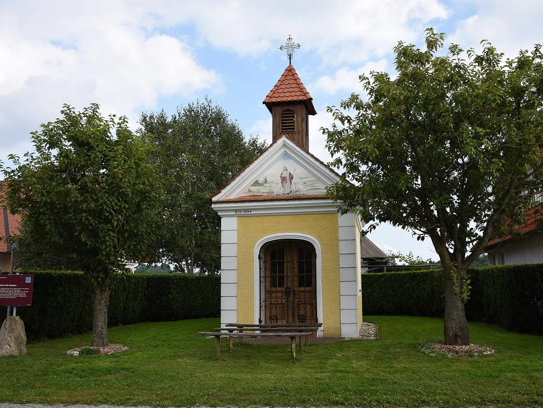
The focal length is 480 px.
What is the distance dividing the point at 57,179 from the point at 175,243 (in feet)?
46.3

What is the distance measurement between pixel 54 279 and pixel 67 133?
4686 millimetres

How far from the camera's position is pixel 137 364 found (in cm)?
952

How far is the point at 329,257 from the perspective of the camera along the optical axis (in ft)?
43.2

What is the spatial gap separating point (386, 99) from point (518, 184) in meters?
3.41

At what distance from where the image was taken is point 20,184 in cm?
1107

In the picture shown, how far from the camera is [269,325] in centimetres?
1101

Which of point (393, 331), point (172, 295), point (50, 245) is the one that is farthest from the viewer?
point (172, 295)

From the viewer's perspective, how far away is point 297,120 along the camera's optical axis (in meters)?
15.6

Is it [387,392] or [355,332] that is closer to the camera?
[387,392]

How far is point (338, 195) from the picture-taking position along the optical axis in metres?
11.5

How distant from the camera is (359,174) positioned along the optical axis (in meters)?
11.1

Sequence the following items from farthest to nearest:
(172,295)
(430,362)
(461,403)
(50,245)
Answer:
(172,295)
(50,245)
(430,362)
(461,403)

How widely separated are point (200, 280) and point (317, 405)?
1642cm

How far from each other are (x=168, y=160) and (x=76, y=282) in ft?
40.0

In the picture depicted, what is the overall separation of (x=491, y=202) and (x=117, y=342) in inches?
409

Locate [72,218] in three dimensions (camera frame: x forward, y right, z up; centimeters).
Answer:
(1108, -454, -34)

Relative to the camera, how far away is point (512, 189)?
33.0 feet

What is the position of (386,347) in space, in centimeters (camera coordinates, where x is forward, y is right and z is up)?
(1094, 265, -329)

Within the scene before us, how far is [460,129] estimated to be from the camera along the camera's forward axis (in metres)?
9.35

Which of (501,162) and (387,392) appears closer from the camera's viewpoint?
(387,392)

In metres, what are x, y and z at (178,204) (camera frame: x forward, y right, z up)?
(24.41, -4.69, -0.03)

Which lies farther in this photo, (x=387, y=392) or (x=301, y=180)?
(x=301, y=180)
